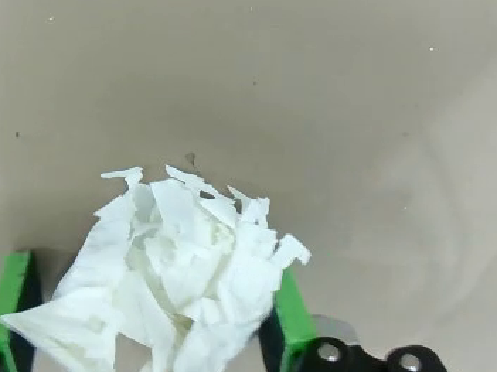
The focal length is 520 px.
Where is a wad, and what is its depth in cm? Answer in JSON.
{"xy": [164, 286], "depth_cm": 12.2}
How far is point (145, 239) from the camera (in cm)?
12.3
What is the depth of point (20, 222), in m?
0.136
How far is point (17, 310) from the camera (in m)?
0.116
